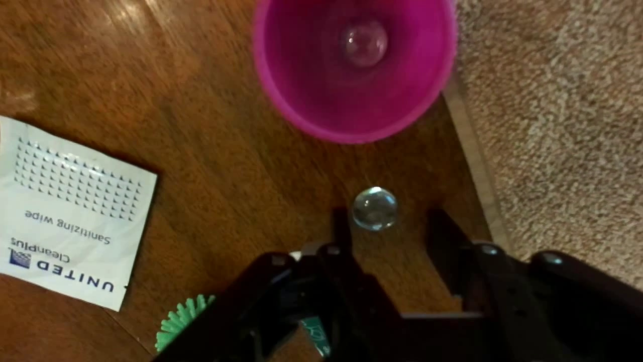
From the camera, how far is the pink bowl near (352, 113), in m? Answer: 0.131
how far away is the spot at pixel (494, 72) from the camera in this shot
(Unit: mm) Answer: 140
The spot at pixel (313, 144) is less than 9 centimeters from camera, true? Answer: no
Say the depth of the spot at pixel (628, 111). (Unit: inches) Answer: 5.7
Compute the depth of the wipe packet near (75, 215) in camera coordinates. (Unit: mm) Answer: 165
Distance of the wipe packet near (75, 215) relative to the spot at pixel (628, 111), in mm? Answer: 236
